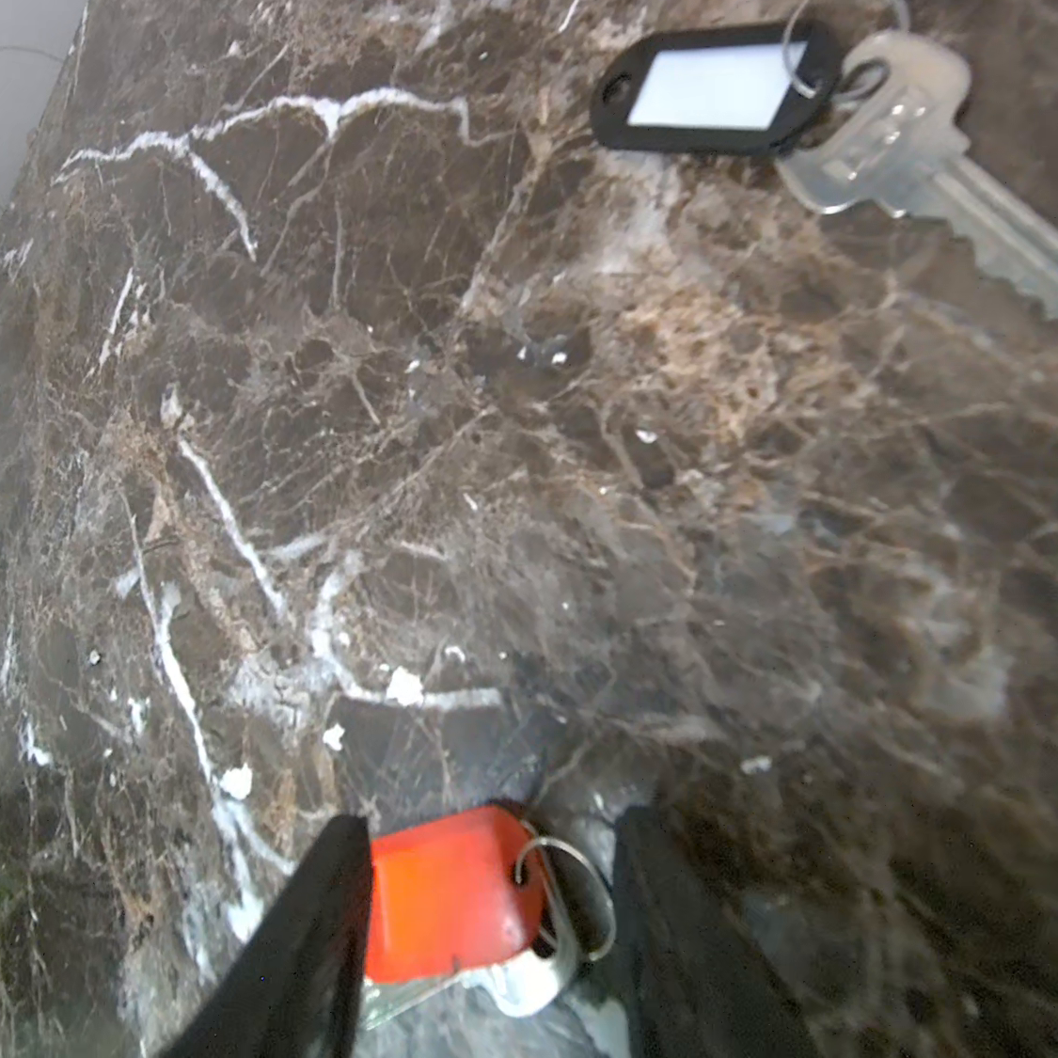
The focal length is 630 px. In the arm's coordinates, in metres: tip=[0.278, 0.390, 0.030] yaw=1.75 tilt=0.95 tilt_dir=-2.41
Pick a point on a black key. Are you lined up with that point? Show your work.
Black key: at (724, 92)
Spot straight below the gripper: (532, 833)
Gap right in the picture ~ 0.044 m
Gap up in the picture ~ 0.116 m
Picture right, in the arm's axes = (cos(yaw), sin(yaw)) = (cos(1.75), sin(1.75)) = (-0.178, 0.984)
Picture up, in the arm's axes = (-sin(yaw), cos(yaw)) = (-0.984, -0.178)
Move = gap right * picture right + gap up * picture up = 0.044 * (-0.178, 0.984) + 0.116 * (-0.984, -0.178) = (-0.122, 0.023) m
Target = tip + move = (0.278, 0.390) + (-0.122, 0.023) = (0.156, 0.413) m
Length of the move = sqrt((-0.122)**2 + 0.023**2) = 0.124 m
Lined up (within 0.02 m)? 0.124 >= 0.02, so no
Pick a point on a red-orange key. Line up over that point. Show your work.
Red-orange key: at (441, 892)
Spot straight below the gripper: (532, 833)
Gap right in the picture ~ -0.014 m
Gap up in the picture ~ -0.009 m
Picture right, in the arm's axes = (cos(yaw), sin(yaw)) = (cos(1.75), sin(1.75)) = (-0.178, 0.984)
Picture up, in the arm's axes = (-sin(yaw), cos(yaw)) = (-0.984, -0.178)
Move = gap right * picture right + gap up * picture up = -0.014 * (-0.178, 0.984) + (-0.009) * (-0.984, -0.178) = (0.011, -0.012) m
Target = tip + move = (0.278, 0.390) + (0.011, -0.012) = (0.289, 0.378) m
Length of the move = sqrt(0.011**2 + (-0.012)**2) = 0.016 m
Lined up before moving (within 0.02 m)? 0.016 < 0.02, so yes
